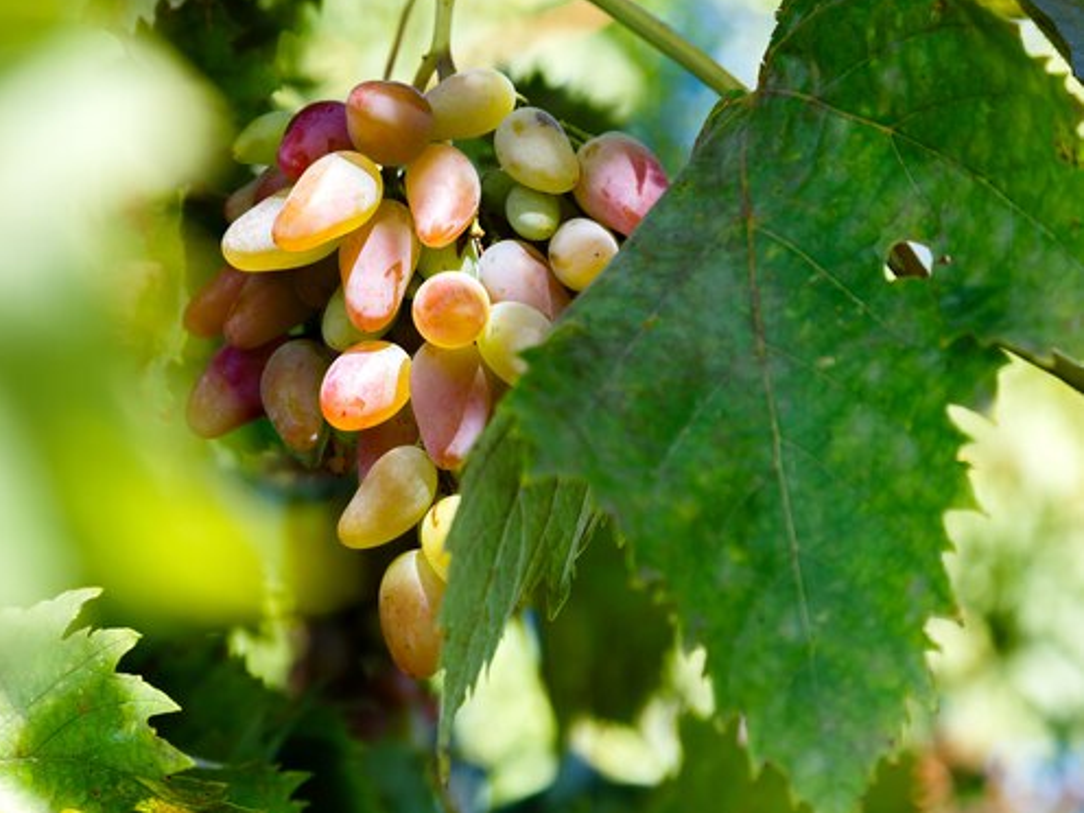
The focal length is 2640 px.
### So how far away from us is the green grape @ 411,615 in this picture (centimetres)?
61.8 centimetres

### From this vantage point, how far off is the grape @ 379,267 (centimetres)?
63.0 centimetres

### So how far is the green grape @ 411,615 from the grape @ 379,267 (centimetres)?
8.3 centimetres

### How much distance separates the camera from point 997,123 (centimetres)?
59.6 centimetres

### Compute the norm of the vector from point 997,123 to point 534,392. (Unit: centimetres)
13.1 centimetres

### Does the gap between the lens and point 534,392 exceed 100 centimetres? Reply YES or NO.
NO

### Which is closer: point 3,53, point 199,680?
point 3,53

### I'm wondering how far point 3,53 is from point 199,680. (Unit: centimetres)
38.1 centimetres

